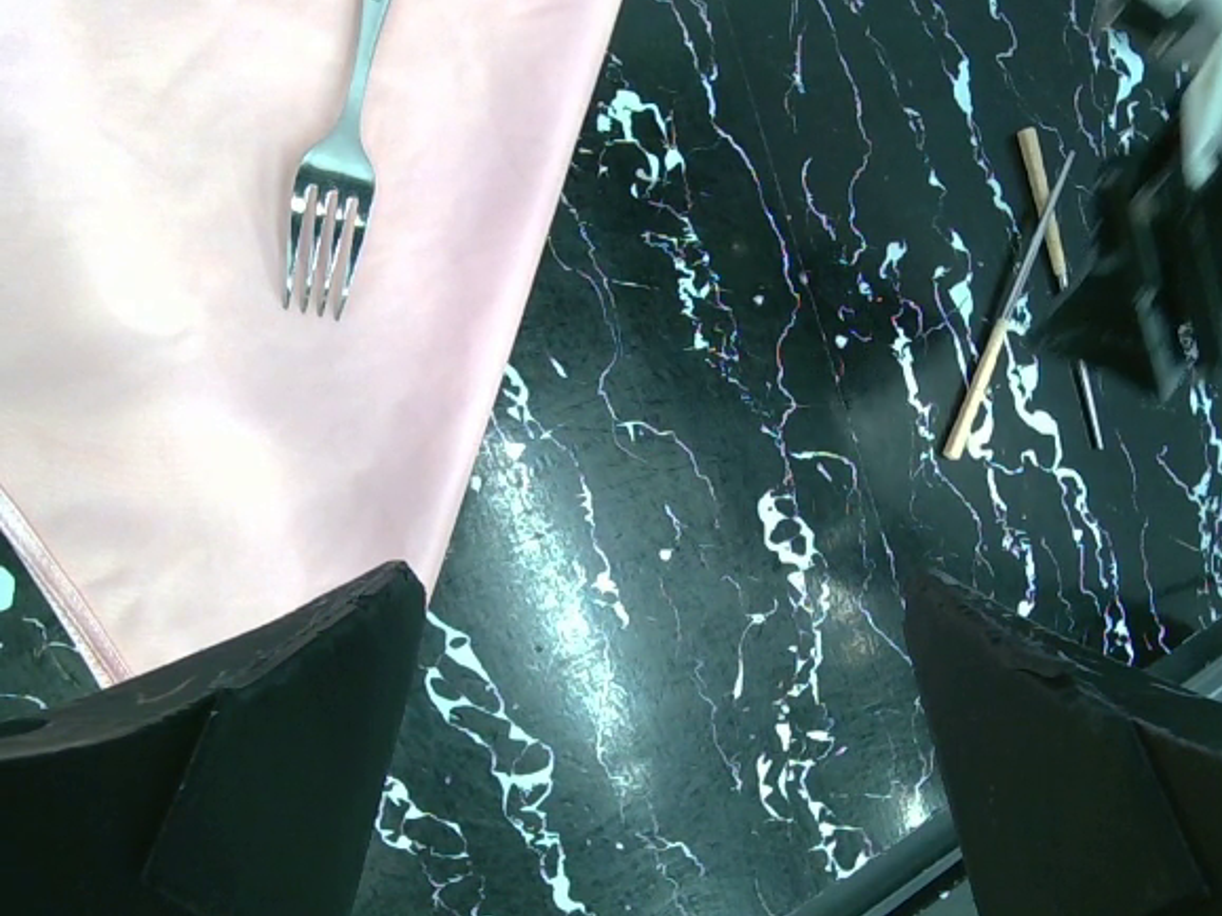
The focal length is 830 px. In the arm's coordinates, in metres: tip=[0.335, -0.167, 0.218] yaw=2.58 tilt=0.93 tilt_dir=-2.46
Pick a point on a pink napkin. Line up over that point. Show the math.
Pink napkin: pixel (218, 452)
Spot straight below the gripper: (471, 519)
Offset right in the image ≈ -0.093 m
Offset up in the image ≈ 0.025 m
Image right, in the arm's axes = (cos(yaw), sin(yaw)) = (cos(2.58), sin(2.58)) = (-0.846, 0.533)
Image up, in the arm's axes = (-sin(yaw), cos(yaw)) = (-0.533, -0.846)
Move = offset right × image right + offset up × image up = -0.093 × (-0.846, 0.533) + 0.025 × (-0.533, -0.846) = (0.065, -0.071) m
New position = tip + move = (0.335, -0.167) + (0.065, -0.071) = (0.400, -0.238) m
Length of the move = √(0.065² + (-0.071)²) = 0.096 m
Lined up to begin with (within 0.02 m)? 0.096 ≥ 0.02, so no
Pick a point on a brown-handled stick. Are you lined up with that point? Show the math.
Brown-handled stick: pixel (1028, 140)
Spot straight below the gripper: (471, 519)
Offset right in the image ≈ 0.292 m
Offset up in the image ≈ 0.204 m
Image right, in the arm's axes = (cos(yaw), sin(yaw)) = (cos(2.58), sin(2.58)) = (-0.846, 0.533)
Image up, in the arm's axes = (-sin(yaw), cos(yaw)) = (-0.533, -0.846)
Move = offset right × image right + offset up × image up = 0.292 × (-0.846, 0.533) + 0.204 × (-0.533, -0.846) = (-0.356, -0.017) m
New position = tip + move = (0.335, -0.167) + (-0.356, -0.017) = (-0.021, -0.184) m
Length of the move = √((-0.356)² + (-0.017)²) = 0.356 m
Lined up (within 0.02 m)? 0.356 ≥ 0.02, so no
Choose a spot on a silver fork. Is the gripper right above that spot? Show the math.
Silver fork: pixel (334, 178)
Spot straight below the gripper: (471, 519)
Offset right in the image ≈ -0.054 m
Offset up in the image ≈ 0.128 m
Image right, in the arm's axes = (cos(yaw), sin(yaw)) = (cos(2.58), sin(2.58)) = (-0.846, 0.533)
Image up, in the arm's axes = (-sin(yaw), cos(yaw)) = (-0.533, -0.846)
Move = offset right × image right + offset up × image up = -0.054 × (-0.846, 0.533) + 0.128 × (-0.533, -0.846) = (-0.023, -0.137) m
New position = tip + move = (0.335, -0.167) + (-0.023, -0.137) = (0.312, -0.304) m
Length of the move = √((-0.023)² + (-0.137)²) = 0.139 m
Lined up (within 0.02 m)? 0.139 ≥ 0.02, so no
